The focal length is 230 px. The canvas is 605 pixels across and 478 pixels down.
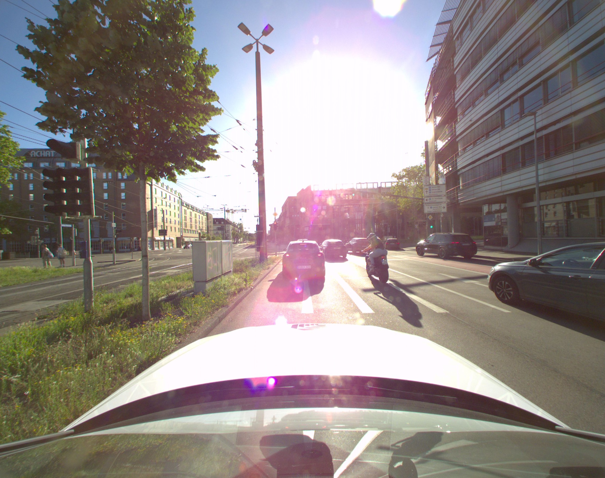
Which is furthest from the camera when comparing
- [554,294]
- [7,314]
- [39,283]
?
[39,283]

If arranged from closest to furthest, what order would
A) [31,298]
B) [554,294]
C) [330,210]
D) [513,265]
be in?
1. [554,294]
2. [513,265]
3. [31,298]
4. [330,210]

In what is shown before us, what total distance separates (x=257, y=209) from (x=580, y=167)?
57.6 ft

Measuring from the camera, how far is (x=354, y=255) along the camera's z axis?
1998cm

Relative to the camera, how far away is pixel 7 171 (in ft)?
77.1

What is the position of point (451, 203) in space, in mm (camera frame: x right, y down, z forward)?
(15412, -3584, 24163)

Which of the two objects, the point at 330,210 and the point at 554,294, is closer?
the point at 554,294

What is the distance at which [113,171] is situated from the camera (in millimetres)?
4185

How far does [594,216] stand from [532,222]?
4.15m

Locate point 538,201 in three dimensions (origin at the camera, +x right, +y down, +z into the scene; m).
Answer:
(13.98, -2.17, 13.65)

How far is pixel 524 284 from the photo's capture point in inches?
183

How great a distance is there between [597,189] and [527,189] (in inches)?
123

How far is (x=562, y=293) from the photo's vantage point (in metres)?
3.99

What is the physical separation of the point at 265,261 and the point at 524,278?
10069mm

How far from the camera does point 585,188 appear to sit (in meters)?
12.7

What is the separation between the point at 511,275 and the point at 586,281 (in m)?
1.51

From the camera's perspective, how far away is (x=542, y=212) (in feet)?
49.9

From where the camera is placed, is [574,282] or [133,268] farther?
[133,268]

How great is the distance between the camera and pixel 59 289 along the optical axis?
8780mm

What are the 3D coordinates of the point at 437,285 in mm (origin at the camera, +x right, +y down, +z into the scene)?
(4108, 1475, 7104)

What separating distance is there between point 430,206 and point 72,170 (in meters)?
26.0

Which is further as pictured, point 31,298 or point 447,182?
point 447,182

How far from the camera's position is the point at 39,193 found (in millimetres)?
60091
